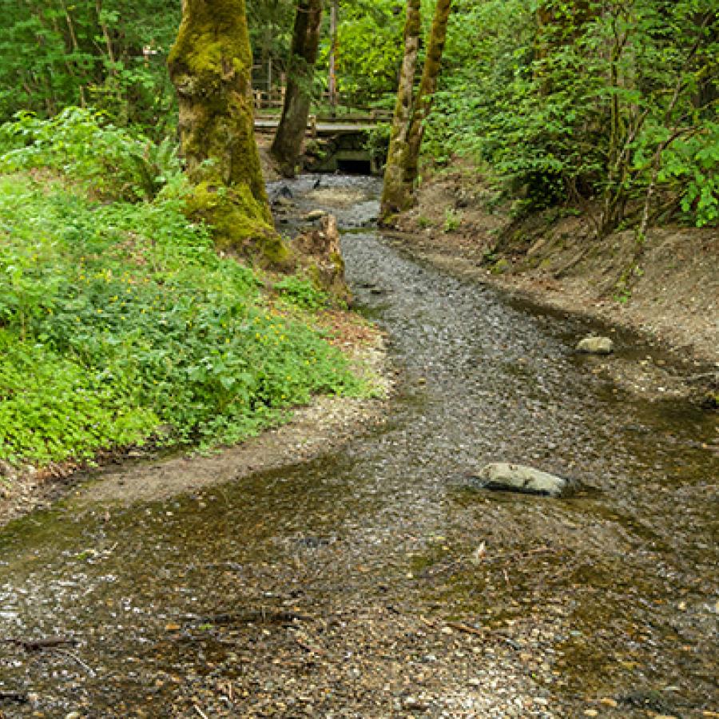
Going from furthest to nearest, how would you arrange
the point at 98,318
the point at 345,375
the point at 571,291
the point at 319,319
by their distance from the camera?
the point at 571,291, the point at 319,319, the point at 345,375, the point at 98,318

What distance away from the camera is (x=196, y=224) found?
9719 millimetres

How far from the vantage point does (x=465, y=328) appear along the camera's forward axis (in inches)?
425

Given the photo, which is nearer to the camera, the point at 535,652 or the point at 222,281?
the point at 535,652

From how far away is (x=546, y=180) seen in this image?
14.0 m

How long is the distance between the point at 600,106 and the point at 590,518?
394 inches

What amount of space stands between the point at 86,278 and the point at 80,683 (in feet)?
15.4

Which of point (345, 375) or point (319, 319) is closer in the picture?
point (345, 375)

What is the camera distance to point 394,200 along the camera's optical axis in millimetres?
19641

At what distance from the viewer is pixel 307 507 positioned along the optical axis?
5.51 m

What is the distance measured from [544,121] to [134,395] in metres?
9.46

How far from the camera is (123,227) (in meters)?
8.79

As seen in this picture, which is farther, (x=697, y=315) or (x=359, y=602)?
(x=697, y=315)

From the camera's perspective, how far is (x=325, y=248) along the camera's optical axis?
1119 cm

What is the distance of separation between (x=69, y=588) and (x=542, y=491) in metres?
3.79

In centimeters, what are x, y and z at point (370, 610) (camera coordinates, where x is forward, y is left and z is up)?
(422, -7, -157)

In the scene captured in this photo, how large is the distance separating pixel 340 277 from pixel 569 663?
8.16 m

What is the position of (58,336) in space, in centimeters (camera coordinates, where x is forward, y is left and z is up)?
(622, 278, 21)

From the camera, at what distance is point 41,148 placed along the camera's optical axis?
9.05 m

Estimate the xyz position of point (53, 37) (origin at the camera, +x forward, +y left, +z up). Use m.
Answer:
(13.71, 6.22, 6.56)

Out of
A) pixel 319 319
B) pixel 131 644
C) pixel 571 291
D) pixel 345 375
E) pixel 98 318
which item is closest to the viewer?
pixel 131 644

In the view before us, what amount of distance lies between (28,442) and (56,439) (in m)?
0.25

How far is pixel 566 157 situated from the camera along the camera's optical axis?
13047mm
